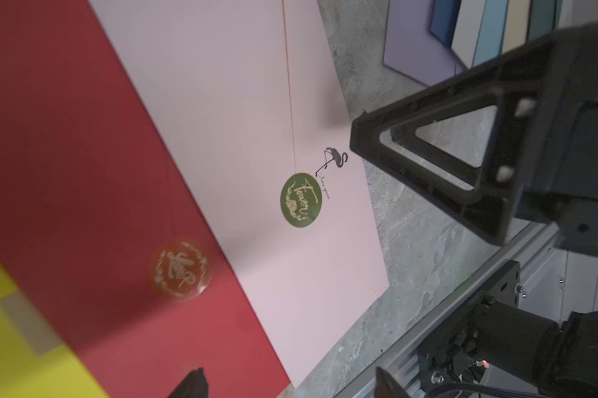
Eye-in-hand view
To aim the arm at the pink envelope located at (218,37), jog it three centimetres left and ten centimetres up.
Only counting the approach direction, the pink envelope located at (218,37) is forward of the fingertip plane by nine centimetres.
